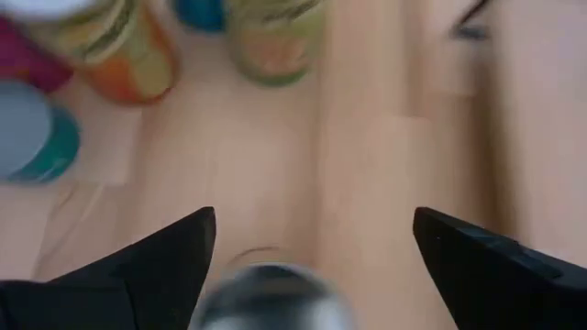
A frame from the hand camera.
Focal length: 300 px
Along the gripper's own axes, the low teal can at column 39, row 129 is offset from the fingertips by 169 millimeters left, 13 millimeters up and 84 millimeters forward.
